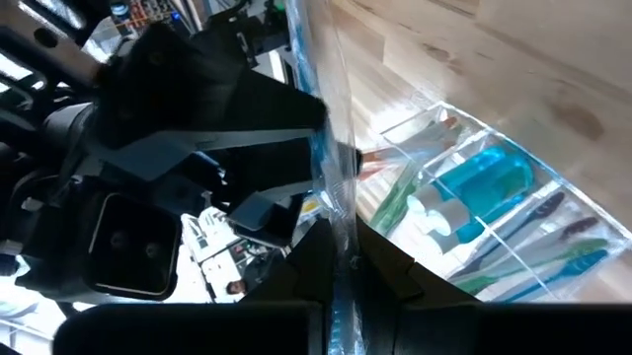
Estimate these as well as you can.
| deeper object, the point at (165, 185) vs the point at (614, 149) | The point at (614, 149). |
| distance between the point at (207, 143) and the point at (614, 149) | 24.9 centimetres. |
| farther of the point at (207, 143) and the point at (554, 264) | The point at (554, 264). |
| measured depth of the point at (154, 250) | 15.0 centimetres. |
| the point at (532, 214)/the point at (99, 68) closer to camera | The point at (99, 68). |
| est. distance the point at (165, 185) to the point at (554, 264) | 25.9 centimetres. |
